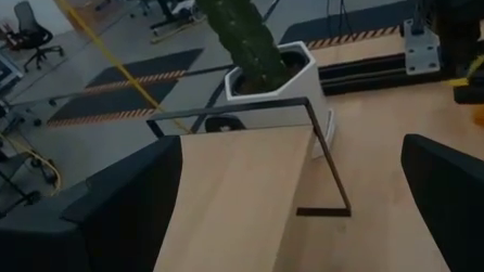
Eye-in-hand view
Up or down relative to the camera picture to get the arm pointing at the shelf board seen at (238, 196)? down
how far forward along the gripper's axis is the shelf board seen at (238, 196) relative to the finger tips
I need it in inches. 6.2
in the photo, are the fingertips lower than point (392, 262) no
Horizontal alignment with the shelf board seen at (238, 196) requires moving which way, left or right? left
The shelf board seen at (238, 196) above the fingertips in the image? no
